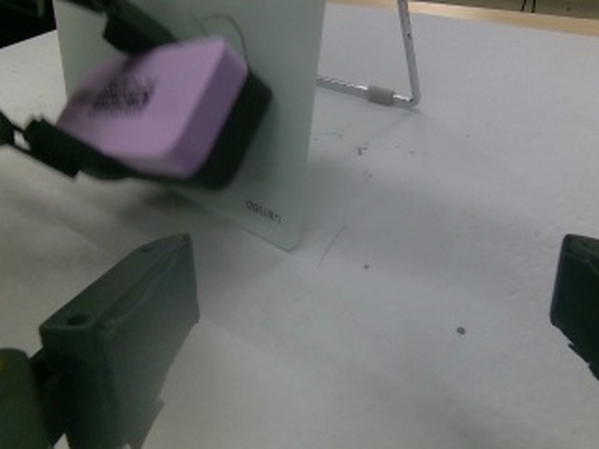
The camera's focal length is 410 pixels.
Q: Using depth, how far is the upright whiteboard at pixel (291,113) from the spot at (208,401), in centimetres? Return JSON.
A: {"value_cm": 10.9}
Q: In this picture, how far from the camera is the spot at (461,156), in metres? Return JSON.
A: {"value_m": 0.220}
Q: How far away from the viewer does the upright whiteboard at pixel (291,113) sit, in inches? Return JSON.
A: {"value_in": 6.3}
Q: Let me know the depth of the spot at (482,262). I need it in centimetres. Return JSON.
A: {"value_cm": 16.5}
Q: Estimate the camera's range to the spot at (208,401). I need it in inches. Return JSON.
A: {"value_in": 5.5}
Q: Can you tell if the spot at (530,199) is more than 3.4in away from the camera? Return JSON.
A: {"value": true}
